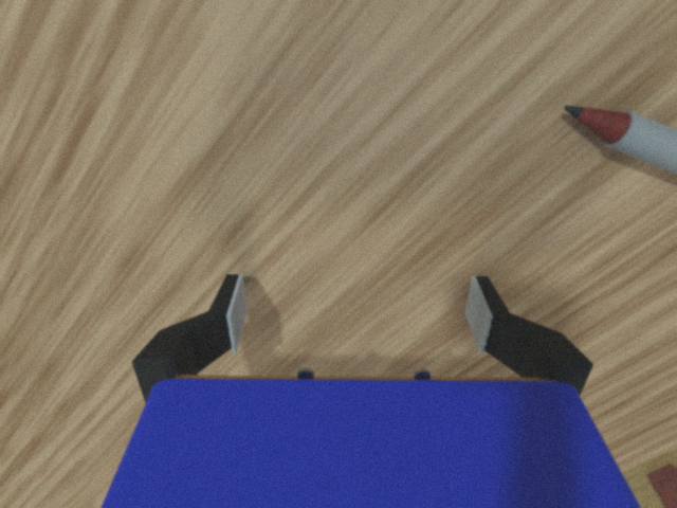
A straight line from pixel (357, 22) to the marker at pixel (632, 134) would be 9.2 cm long.
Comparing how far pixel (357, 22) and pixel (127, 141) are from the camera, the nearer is pixel (357, 22).
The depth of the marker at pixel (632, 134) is 14.2 cm.
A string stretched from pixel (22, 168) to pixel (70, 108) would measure 3.3 cm.
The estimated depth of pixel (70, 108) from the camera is 15.5 cm.
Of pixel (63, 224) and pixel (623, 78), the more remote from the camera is pixel (63, 224).
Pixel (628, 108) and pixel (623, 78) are 1.0 cm apart.
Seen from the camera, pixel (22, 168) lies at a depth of 16.8 cm.
